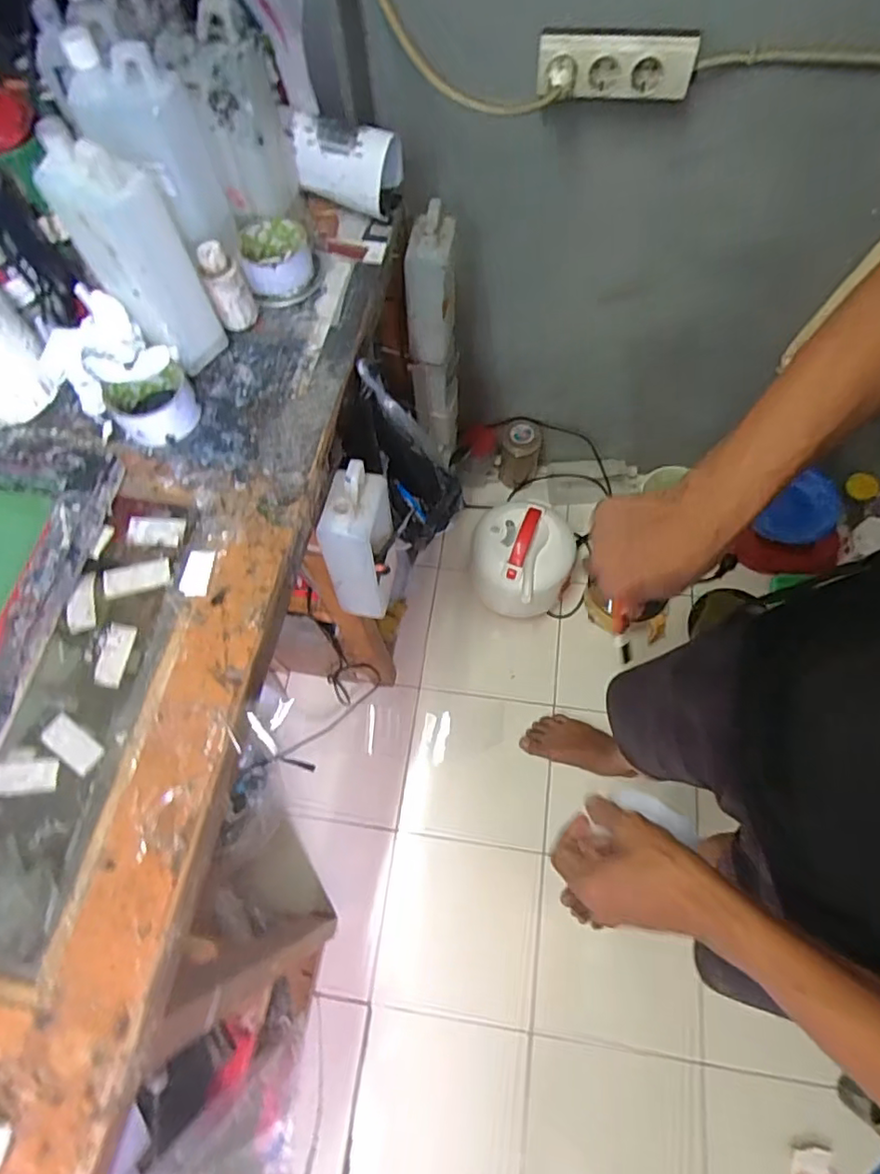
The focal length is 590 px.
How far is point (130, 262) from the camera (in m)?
0.535
